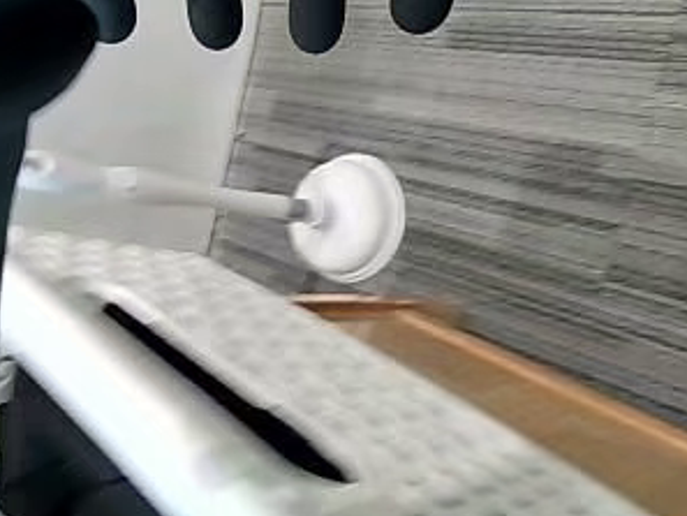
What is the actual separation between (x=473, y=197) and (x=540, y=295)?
11.1cm

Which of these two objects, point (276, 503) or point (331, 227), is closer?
point (276, 503)

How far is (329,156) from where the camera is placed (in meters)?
0.829

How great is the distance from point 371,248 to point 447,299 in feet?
0.330

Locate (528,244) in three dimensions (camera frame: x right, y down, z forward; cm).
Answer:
(16.3, -1.4, 68.3)

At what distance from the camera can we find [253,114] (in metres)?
0.905

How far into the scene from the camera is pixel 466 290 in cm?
72.1

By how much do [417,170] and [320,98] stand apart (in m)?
0.160

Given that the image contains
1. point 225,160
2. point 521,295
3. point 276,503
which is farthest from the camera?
point 225,160

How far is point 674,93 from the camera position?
0.618 m

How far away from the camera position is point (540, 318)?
67.5 centimetres

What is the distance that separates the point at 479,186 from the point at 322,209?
0.594 feet

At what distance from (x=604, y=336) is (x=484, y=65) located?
273mm

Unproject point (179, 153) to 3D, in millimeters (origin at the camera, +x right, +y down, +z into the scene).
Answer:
(-191, -122, 829)

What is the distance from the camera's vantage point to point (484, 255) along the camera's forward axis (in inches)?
27.99

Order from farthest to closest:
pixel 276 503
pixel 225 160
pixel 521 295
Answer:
pixel 225 160
pixel 521 295
pixel 276 503

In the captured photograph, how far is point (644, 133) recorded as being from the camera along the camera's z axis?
0.629 metres

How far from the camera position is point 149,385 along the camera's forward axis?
158mm

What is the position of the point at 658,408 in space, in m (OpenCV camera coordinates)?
(0.242, 0.116, 0.616)

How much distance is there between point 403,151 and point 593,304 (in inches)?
9.47

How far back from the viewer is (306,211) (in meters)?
0.792
